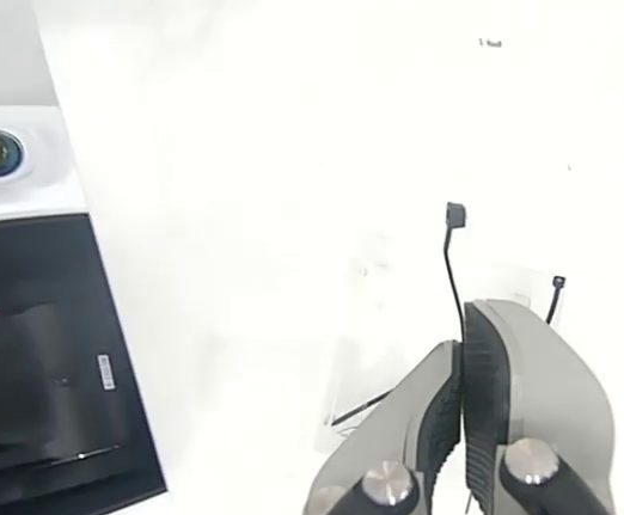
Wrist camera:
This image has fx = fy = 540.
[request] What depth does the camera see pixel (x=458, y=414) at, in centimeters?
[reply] 11 centimeters
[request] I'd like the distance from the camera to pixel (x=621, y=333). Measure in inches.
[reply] 10 inches
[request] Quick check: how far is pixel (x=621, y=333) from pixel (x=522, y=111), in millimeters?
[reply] 129 millimeters
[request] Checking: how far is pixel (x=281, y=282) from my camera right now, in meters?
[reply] 0.27 meters
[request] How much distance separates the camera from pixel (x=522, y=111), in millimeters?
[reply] 275 millimeters
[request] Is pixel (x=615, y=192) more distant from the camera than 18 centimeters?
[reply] Yes
